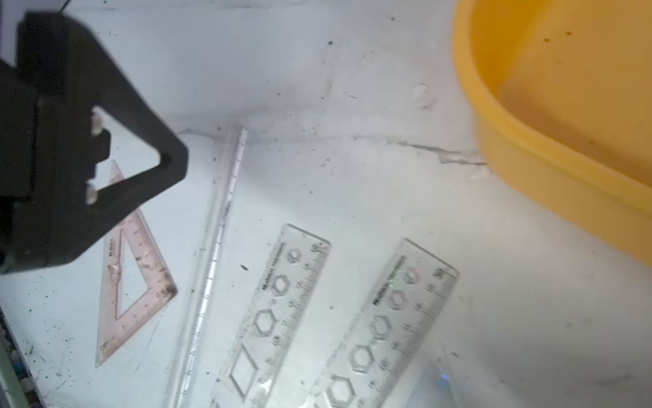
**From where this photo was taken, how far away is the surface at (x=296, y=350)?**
0.174 metres

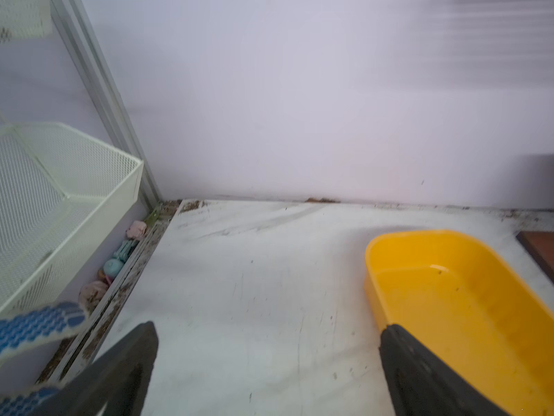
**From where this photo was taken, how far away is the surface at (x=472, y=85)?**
0.327 metres

